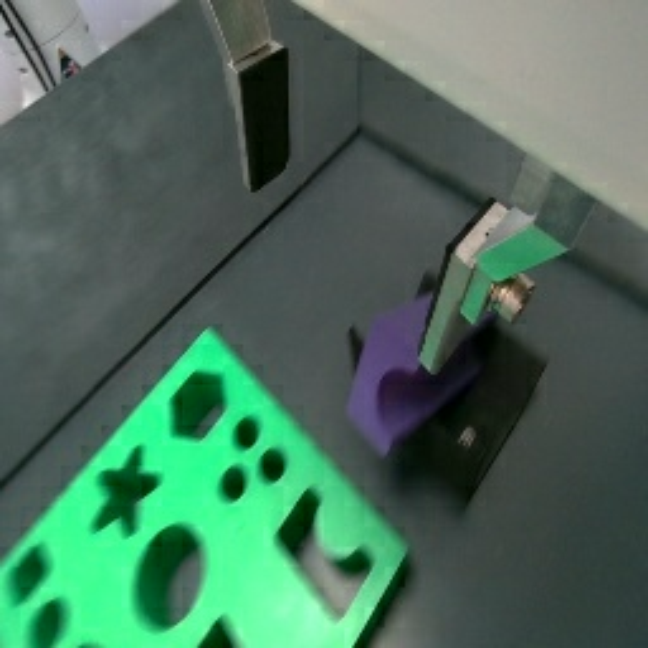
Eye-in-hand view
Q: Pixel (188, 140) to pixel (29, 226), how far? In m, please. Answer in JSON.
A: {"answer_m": 0.176}
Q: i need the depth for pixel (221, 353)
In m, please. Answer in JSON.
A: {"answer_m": 0.359}
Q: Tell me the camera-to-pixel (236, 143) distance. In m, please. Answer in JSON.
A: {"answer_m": 0.474}
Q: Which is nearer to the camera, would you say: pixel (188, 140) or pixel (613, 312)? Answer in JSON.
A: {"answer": "pixel (613, 312)"}
